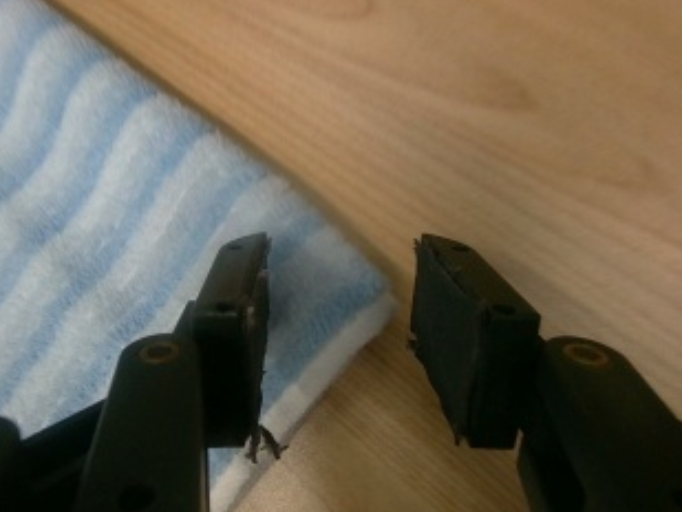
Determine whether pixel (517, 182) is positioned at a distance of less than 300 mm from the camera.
Yes.
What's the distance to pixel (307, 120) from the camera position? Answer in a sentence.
The range from the camera to pixel (307, 120) is 132 mm.
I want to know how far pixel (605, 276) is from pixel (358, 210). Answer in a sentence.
The estimated distance from pixel (358, 210) to pixel (605, 276) is 61 mm.
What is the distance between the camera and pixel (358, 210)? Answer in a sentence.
The distance between the lens and pixel (358, 210) is 127 mm.
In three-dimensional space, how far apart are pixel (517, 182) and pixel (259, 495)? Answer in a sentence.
The segment joining pixel (517, 182) and pixel (259, 495) has a length of 102 mm.
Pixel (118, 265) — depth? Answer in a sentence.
As far as I can tell, pixel (118, 265) is 111 mm from the camera.
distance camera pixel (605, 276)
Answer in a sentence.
Measured from the camera, pixel (605, 276) is 121 mm away.
